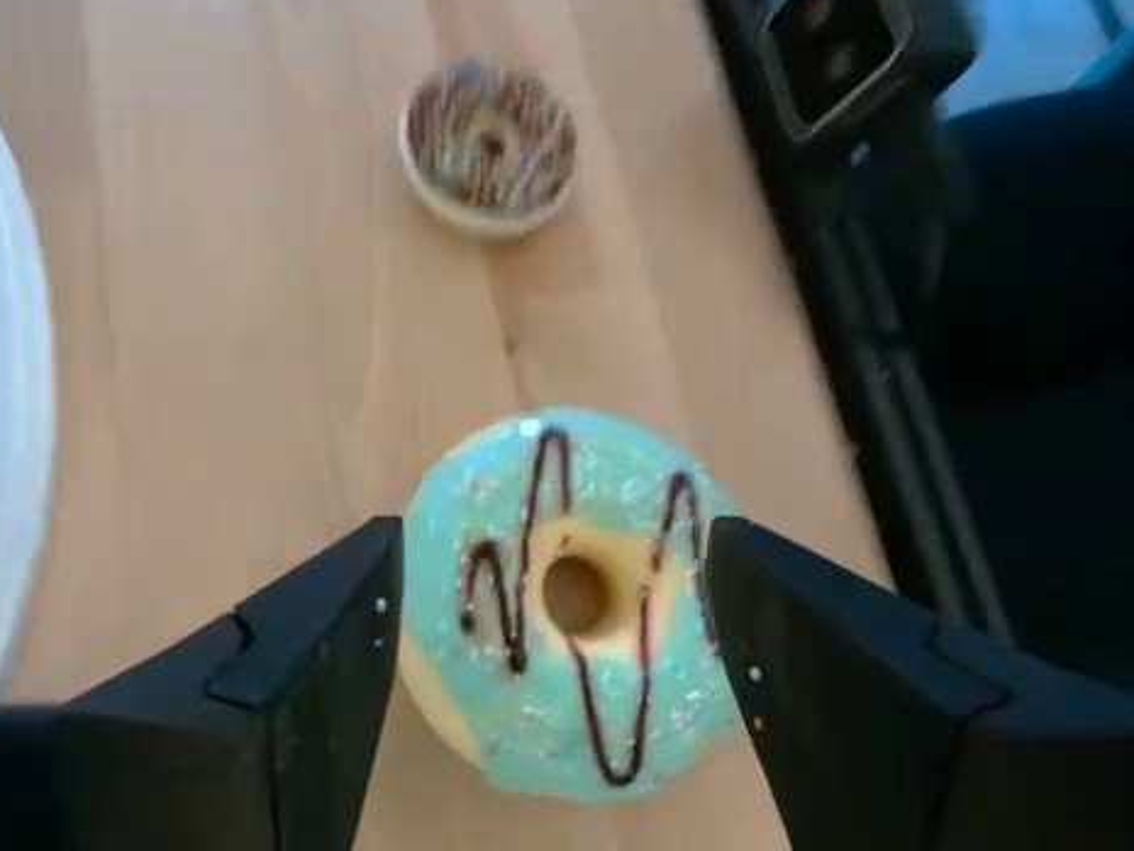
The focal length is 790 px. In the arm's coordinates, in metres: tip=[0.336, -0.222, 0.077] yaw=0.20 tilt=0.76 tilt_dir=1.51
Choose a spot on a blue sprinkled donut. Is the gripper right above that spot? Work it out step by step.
Blue sprinkled donut: at (569, 688)
Where the gripper would land: (482, 607)
Gap right in the picture ≈ 0.016 m
Gap up in the picture ≈ -0.015 m
Picture right, in the arm's axes = (cos(yaw), sin(yaw)) = (cos(0.20), sin(0.20)) = (0.980, 0.199)
Picture up, in the arm's axes = (-sin(yaw), cos(yaw)) = (-0.199, 0.980)
Move = gap right · picture right + gap up · picture up = 0.016 · (0.980, 0.199) + (-0.015) · (-0.199, 0.980) = (0.019, -0.012) m
New position = tip + move = (0.336, -0.222) + (0.019, -0.012) = (0.355, -0.234) m
Distance to move = √(0.019² + (-0.012)²) = 0.022 m
Lined up (within 0.02 m)? 0.022 ≥ 0.02, so no
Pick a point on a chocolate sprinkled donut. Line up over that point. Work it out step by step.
Chocolate sprinkled donut: at (493, 135)
Where the gripper would land: (482, 607)
Gap right in the picture ≈ 0.004 m
Gap up in the picture ≈ 0.122 m
Picture right, in the arm's axes = (cos(yaw), sin(yaw)) = (cos(0.20), sin(0.20)) = (0.980, 0.199)
Picture up, in the arm's axes = (-sin(yaw), cos(yaw)) = (-0.199, 0.980)
Move = gap right · picture right + gap up · picture up = 0.004 · (0.980, 0.199) + 0.122 · (-0.199, 0.980) = (-0.020, 0.120) m
New position = tip + move = (0.336, -0.222) + (-0.020, 0.120) = (0.316, -0.102) m
Distance to move = √((-0.020)² + 0.120²) = 0.122 m
Lined up to begin with (within 0.02 m)? 0.122 ≥ 0.02, so no
